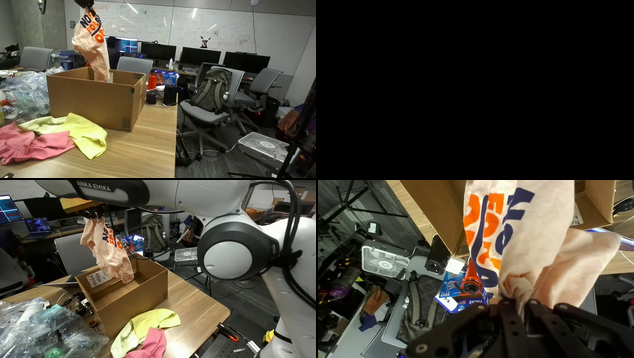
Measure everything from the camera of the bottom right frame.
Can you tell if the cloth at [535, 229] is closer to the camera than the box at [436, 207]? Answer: yes
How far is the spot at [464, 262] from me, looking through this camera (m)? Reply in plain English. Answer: The spot at [464, 262] has a depth from the camera of 0.860 meters.
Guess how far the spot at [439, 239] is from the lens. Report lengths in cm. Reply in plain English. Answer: The z-distance from the camera to the spot at [439, 239] is 90.1 centimeters.
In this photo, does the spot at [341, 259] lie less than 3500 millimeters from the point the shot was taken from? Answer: yes
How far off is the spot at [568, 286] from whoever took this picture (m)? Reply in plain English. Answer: In camera coordinates, the spot at [568, 286] has a depth of 0.160 meters.
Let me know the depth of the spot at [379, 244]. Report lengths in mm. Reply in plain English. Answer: The estimated depth of the spot at [379, 244] from the camera is 2028 millimeters.
